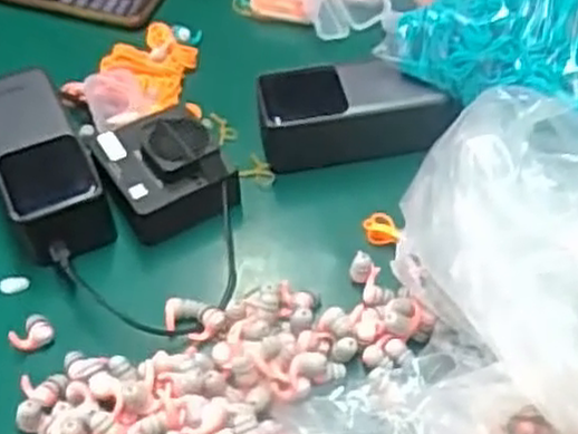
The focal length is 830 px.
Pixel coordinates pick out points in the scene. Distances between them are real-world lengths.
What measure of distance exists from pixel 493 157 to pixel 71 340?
0.895ft

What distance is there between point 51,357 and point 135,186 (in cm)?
11.4

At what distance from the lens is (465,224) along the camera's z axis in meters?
0.399

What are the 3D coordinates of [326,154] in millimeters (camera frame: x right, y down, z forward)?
(26, -43, 578)

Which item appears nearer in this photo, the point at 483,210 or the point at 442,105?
the point at 483,210

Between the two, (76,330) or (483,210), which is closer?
(483,210)

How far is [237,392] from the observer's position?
1.511 feet

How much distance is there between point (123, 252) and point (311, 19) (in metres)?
0.239

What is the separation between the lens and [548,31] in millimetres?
522

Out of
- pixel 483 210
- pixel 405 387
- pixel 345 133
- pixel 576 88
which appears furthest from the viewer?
pixel 345 133

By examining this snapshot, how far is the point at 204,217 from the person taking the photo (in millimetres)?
555

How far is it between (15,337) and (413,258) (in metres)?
0.237

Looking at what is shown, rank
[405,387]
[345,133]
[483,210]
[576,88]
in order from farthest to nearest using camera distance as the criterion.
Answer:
1. [345,133]
2. [576,88]
3. [405,387]
4. [483,210]

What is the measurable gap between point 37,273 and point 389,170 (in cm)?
23.7

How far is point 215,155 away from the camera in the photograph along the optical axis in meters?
0.538

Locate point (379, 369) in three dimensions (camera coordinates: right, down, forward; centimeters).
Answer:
(5.2, 8.7, 47.2)

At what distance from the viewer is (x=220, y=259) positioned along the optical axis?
55.6 centimetres

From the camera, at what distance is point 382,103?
21.88 inches

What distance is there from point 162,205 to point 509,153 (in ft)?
0.752

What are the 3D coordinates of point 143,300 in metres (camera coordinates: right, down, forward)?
(-0.092, 0.054, 0.548)

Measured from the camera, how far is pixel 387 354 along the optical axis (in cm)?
48.0

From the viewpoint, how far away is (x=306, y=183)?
1.913ft

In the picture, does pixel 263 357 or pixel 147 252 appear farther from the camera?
pixel 147 252
